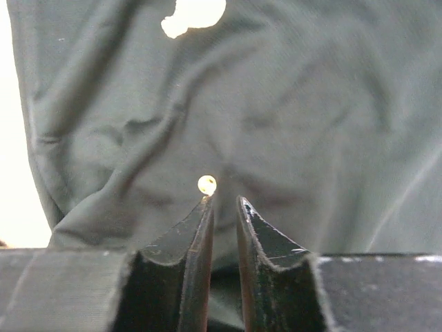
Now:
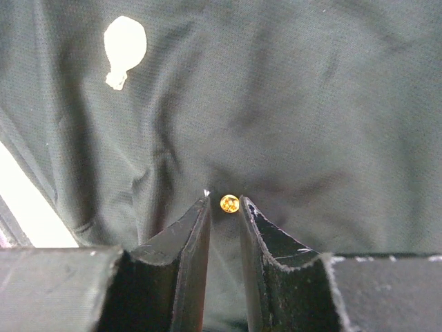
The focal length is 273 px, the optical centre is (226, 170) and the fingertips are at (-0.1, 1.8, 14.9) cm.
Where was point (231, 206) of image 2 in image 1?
[208, 187]
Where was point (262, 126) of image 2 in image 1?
[269, 134]
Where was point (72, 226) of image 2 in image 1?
[39, 131]
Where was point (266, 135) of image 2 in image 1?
[269, 142]
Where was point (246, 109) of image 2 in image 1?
[266, 115]
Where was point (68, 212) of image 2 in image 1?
[47, 115]
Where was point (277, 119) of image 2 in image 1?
[284, 134]
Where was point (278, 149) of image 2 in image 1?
[272, 158]
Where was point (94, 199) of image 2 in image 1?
[79, 118]
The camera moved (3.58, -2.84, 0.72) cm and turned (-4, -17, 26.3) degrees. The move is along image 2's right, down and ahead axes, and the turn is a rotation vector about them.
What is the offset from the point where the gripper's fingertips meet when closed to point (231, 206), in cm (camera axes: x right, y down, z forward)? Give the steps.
Match in image 1: (208, 187)
Lens distortion: small
Corrected for the turn = (208, 187) rotated by (4, 17, -26.3) degrees = (293, 156)
Parallax in x = 293 − 231 = 62 px
Pixels from centre = 293 − 226 = 67 px
Depth = (focal length × move right − pixels from centre × move ahead) ÷ parallax = (273 × 3.58 − 67 × 0.72) ÷ 62 = (977.34 − 48.24) ÷ 62 = 929.1 ÷ 62 = 15.0 cm
Right of the camera = (x − centre x) × depth ÷ focal length = (231 − 226) × 15.0 ÷ 273 = 0.3 cm
Down from the camera = (y − centre y) × depth ÷ focal length = (206 − 170) × 15.0 ÷ 273 = 2.0 cm
Offset = (right, down, depth) − fingertips = (0.3, 2.0, 15.0) − (-0.1, 1.8, 14.9) = (0.4, 0.2, 0.1) cm
Between the fingers? yes
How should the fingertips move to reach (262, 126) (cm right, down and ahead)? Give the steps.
Match in image 1: (269, 134)
Lens distortion: small
Corrected for the turn = (269, 134) rotated by (4, 17, -26.3) degrees = (329, 74)
Parallax in x = 329 − 262 = 67 px
Pixels from centre = 329 − 226 = 103 px
Depth = (focal length × move right − pixels from centre × move ahead) ÷ parallax = (273 × 3.58 − 103 × 0.72) ÷ 67 = (977.34 − 74.16) ÷ 67 = 903.18 ÷ 67 = 13.5 cm
Right of the camera = (x − centre x) × depth ÷ focal length = (262 − 226) × 13.5 ÷ 273 = 1.8 cm
Down from the camera = (y − centre y) × depth ÷ focal length = (126 − 170) × 13.5 ÷ 273 = -2.2 cm
Offset = (right, down, depth) − fingertips = (1.8, -2.2, 13.5) − (-0.1, 1.8, 14.9) = (1.9, -4.0, -1.4) cm
Between the fingers? no
